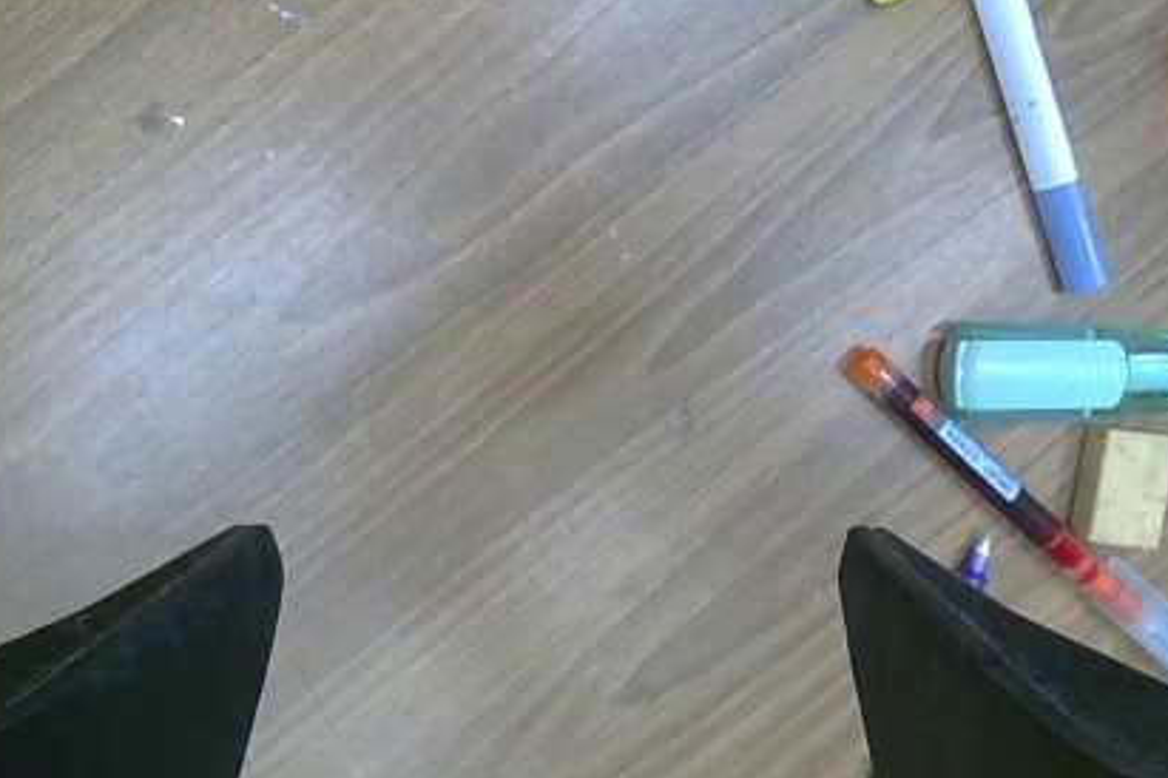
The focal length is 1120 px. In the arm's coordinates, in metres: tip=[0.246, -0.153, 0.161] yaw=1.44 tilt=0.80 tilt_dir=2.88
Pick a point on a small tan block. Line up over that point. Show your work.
Small tan block: pixel (1123, 486)
Where the gripper would land: (506, 437)
Gap right in the picture ~ 0.169 m
Gap up in the picture ~ -0.015 m
Picture right, in the arm's axes = (cos(yaw), sin(yaw)) = (cos(1.44), sin(1.44)) = (0.130, 0.991)
Picture up, in the arm's axes = (-sin(yaw), cos(yaw)) = (-0.991, 0.130)
Move = gap right * picture right + gap up * picture up = 0.169 * (0.130, 0.991) + (-0.015) * (-0.991, 0.130) = (0.037, 0.166) m
Target = tip + move = (0.246, -0.153) + (0.037, 0.166) = (0.283, 0.013) m
Distance to move = sqrt(0.037**2 + 0.166**2) = 0.170 m
Already lined up (within 0.02 m)? 0.170 >= 0.02, so no
